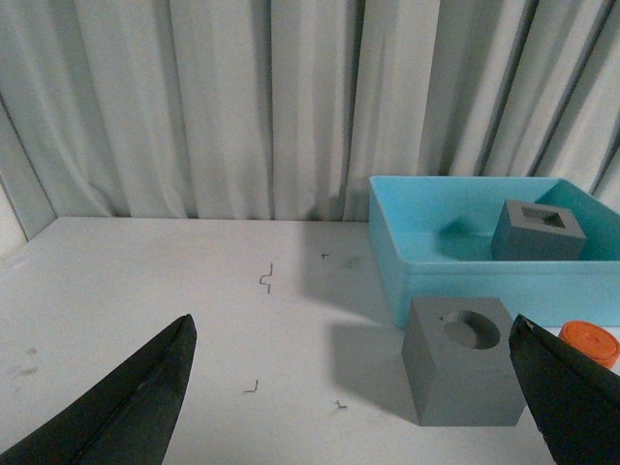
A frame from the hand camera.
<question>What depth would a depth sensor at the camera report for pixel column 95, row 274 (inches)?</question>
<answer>21.6 inches</answer>
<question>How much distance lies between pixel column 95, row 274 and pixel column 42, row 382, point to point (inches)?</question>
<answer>7.3 inches</answer>
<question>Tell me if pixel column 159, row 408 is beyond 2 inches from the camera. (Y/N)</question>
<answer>Y</answer>
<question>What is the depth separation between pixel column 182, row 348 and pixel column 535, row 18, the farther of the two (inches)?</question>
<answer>16.6 inches</answer>
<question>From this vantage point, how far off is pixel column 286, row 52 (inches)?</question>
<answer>20.2 inches</answer>
